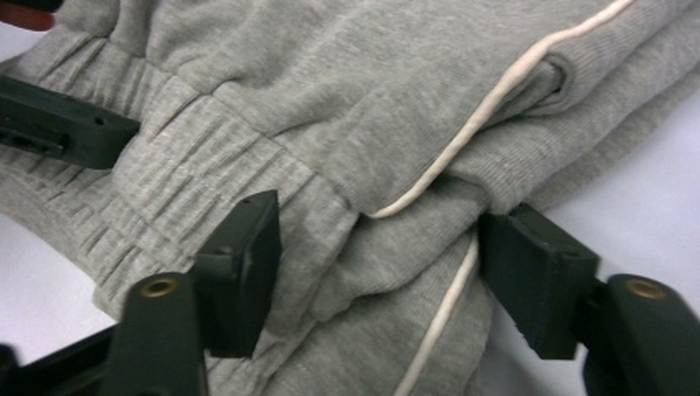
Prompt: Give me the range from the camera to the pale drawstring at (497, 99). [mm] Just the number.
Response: 73

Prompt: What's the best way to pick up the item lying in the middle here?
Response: Pinch a thick fold or the gathered band gently, and avoid tugging on the thin pale trim.

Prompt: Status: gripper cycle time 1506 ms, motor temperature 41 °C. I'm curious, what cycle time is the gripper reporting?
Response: 1506 ms

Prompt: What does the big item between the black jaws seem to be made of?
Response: Soft knitted fabric

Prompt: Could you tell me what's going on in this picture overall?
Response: A rumpled grey garment with a gathered, elastic-looking band and pale cord-like trim lies on a white surface. Black gripper jaws reach in from the edges of the view, close to the garment or touching it.

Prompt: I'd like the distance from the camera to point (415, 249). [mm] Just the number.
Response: 79

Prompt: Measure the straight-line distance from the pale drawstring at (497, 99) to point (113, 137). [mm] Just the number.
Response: 106

